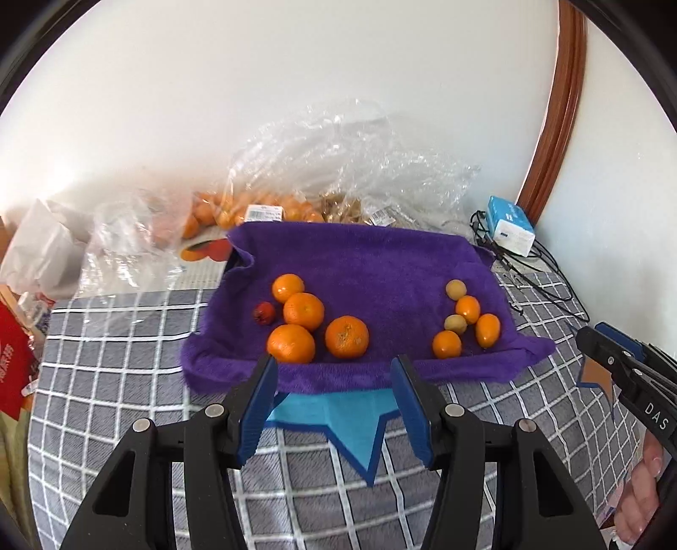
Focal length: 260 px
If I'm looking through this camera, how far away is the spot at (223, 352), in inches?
Approx. 8 in
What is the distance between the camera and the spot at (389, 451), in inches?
Approx. 7 in
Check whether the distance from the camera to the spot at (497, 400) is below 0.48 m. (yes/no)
Yes
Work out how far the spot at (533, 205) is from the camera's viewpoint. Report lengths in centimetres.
Approx. 51 cm
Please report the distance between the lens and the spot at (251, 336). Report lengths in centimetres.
Approx. 25 cm
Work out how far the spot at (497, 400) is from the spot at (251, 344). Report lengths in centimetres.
Approx. 27 cm
